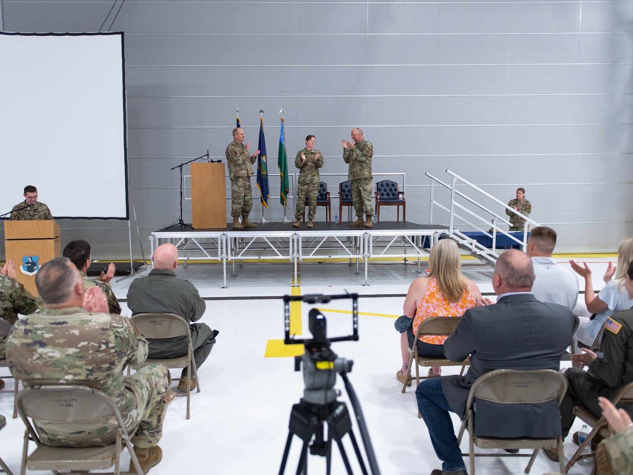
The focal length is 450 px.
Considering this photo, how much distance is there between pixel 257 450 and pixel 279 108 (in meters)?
8.07

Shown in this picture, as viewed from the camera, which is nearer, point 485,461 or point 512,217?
point 485,461

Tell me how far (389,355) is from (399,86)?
7143 millimetres

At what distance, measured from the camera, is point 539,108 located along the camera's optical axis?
9.69 meters

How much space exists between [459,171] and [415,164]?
3.15 ft

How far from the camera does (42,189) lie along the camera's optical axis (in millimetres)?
7606

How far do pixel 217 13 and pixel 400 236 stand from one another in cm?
599

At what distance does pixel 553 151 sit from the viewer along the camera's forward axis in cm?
977

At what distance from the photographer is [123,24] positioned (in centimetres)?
918

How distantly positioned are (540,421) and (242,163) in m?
6.19

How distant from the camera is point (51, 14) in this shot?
9174 mm

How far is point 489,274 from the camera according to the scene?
7.98 meters

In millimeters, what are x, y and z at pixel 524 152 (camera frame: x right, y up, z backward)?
(4517, 1844, -9760)

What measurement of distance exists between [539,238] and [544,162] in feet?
25.6

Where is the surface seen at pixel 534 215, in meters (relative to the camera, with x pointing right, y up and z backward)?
(4.78, 0.48, -9.84)

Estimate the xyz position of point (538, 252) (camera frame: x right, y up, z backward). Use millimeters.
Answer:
(1508, -102, -3046)

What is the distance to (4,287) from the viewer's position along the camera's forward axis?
299 cm

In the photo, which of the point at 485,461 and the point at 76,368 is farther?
the point at 485,461

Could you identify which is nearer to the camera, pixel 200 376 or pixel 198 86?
pixel 200 376

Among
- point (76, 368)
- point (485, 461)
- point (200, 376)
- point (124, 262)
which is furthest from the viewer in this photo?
point (124, 262)

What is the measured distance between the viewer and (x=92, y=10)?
30.1ft

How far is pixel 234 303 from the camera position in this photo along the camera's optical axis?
583cm

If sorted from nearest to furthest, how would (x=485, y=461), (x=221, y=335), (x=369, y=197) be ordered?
(x=485, y=461) < (x=221, y=335) < (x=369, y=197)
